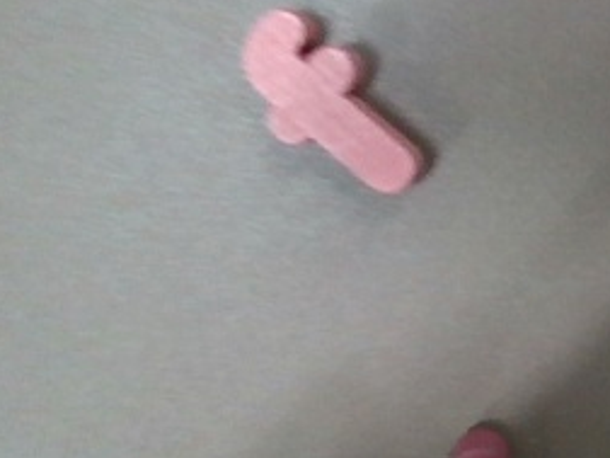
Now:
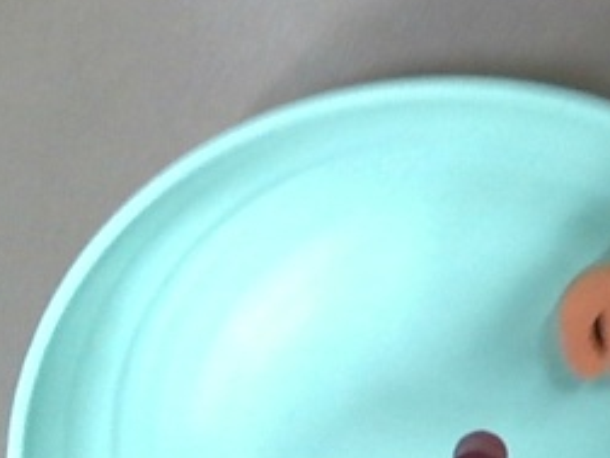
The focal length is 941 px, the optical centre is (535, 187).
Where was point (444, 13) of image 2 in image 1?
out of view
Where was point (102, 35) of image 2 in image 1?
out of view
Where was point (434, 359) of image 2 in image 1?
out of view
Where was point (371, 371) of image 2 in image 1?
out of view
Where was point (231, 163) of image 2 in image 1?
out of view
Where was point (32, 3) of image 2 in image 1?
out of view
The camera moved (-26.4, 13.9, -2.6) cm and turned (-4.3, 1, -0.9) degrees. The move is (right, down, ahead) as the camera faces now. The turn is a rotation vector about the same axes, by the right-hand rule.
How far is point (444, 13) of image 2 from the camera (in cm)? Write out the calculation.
In image 1: out of view, so can't triangulate
Depth by eye ≈ 20.5 cm
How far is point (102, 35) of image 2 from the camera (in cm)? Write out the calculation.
In image 1: out of view, so can't triangulate
Depth by eye ≈ 20.6 cm
